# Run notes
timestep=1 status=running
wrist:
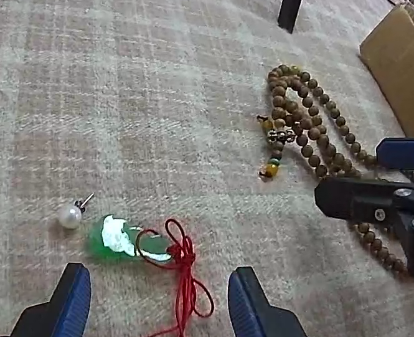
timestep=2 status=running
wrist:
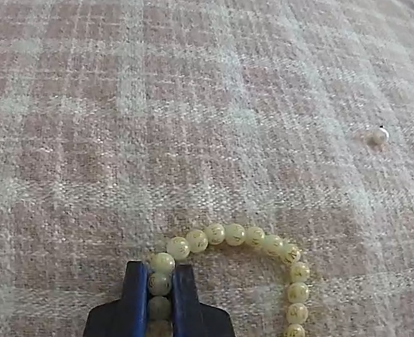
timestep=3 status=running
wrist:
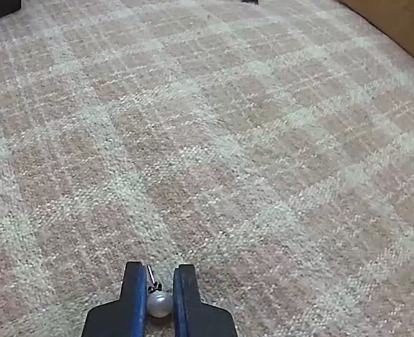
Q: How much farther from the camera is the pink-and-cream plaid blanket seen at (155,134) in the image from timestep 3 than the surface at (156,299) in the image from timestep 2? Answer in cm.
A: 4.9
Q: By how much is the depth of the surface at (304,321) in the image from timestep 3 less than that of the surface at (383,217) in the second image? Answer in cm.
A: 3.9
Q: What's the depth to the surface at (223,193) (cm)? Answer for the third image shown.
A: 15.0
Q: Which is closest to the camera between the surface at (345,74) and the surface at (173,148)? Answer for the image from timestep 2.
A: surface at (173,148)
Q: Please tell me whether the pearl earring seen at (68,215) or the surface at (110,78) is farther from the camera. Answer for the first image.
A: surface at (110,78)
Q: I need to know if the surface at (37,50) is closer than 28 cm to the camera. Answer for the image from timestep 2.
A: Yes
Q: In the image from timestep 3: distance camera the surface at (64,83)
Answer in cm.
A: 17.8
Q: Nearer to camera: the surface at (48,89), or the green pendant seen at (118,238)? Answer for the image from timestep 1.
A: green pendant seen at (118,238)
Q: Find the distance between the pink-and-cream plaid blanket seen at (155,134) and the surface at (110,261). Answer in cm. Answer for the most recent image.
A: 6.2
